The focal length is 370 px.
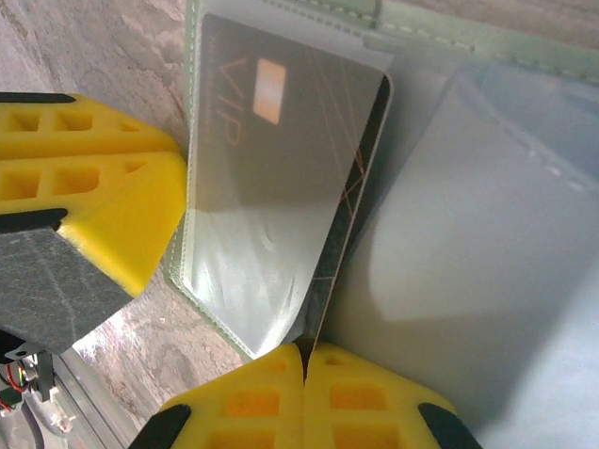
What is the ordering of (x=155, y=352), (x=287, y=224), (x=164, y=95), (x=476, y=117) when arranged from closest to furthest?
(x=476, y=117) → (x=287, y=224) → (x=164, y=95) → (x=155, y=352)

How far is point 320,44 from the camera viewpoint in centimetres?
7.7

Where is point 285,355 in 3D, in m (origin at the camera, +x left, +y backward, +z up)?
(0.003, -0.084, -0.030)

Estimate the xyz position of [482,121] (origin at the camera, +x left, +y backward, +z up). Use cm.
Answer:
(-3.2, -6.3, 1.8)

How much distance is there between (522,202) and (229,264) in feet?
0.268

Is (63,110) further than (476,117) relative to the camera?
Yes

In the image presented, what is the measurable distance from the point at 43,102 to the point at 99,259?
5.6 centimetres

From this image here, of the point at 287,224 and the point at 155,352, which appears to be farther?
the point at 155,352

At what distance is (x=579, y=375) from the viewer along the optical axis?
0.062 meters

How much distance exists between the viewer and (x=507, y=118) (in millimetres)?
61

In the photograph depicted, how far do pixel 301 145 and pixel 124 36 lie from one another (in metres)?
0.088

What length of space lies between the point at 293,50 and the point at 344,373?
70 mm

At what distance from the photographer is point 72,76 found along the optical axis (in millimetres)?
158

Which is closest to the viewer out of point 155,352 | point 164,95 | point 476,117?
point 476,117

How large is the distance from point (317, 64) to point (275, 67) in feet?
0.037

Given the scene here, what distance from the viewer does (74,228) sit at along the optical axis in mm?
83

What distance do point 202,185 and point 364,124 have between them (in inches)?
2.26

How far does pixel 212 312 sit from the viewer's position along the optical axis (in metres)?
0.131

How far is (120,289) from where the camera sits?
4.01 inches

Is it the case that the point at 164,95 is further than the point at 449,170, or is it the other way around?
the point at 164,95

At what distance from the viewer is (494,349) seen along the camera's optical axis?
2.79 inches

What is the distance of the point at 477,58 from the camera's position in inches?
2.44

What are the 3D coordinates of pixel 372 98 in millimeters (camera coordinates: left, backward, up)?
(-14, -73, 25)
